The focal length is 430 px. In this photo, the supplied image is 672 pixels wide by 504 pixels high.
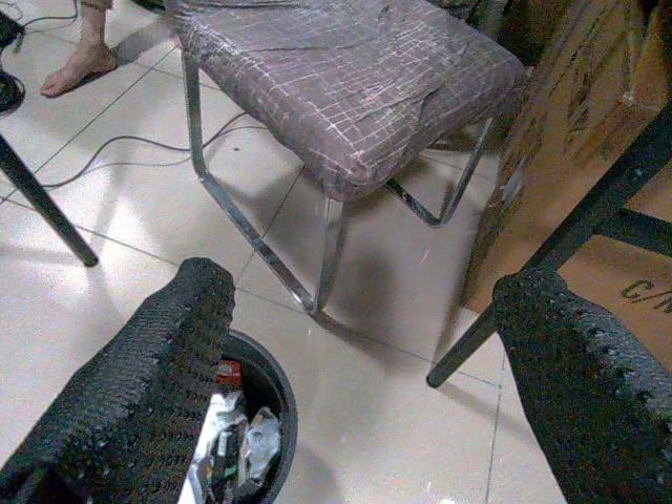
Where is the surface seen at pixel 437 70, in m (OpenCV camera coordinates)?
(0.133, -0.236, 0.564)

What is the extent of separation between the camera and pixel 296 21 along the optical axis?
613mm

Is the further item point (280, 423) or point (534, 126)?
point (534, 126)

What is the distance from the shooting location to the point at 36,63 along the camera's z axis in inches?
44.84

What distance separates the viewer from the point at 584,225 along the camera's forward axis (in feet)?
1.262

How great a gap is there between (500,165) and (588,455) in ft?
3.461

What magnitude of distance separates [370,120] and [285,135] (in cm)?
10.5

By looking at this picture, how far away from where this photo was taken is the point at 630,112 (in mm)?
433

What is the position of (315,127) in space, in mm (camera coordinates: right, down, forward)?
(-24, -139, 490)

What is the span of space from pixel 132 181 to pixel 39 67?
1.657 feet

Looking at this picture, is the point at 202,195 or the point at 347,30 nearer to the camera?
the point at 347,30

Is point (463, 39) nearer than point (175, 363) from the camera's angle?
No

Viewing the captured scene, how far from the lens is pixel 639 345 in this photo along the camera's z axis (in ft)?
0.224

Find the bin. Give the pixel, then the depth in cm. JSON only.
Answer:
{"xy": [275, 392], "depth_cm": 54.2}

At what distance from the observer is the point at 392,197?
0.985m

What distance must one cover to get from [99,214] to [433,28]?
0.735 m

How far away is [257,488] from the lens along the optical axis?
0.524 metres

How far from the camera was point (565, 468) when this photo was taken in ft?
0.247
